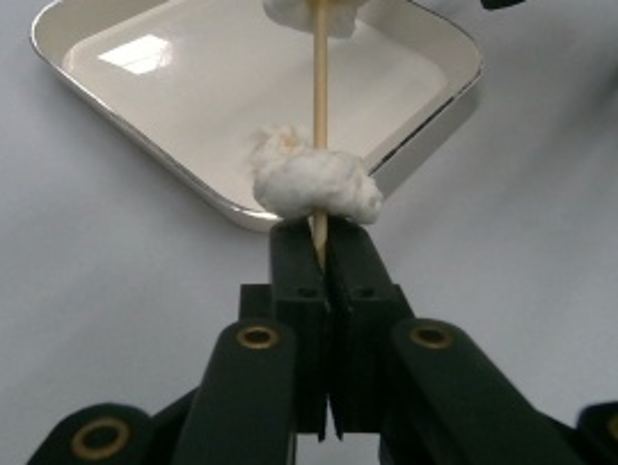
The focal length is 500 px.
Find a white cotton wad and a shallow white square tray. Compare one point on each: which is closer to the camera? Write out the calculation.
White cotton wad: at (310, 177), depth ~ 7.9 cm
Shallow white square tray: at (161, 40), depth ~ 22.7 cm
Depths: 7.9 < 22.7
Answer: white cotton wad
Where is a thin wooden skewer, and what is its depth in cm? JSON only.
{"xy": [319, 221], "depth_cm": 8.6}
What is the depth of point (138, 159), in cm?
18.6
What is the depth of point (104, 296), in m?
0.152
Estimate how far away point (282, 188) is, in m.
0.081
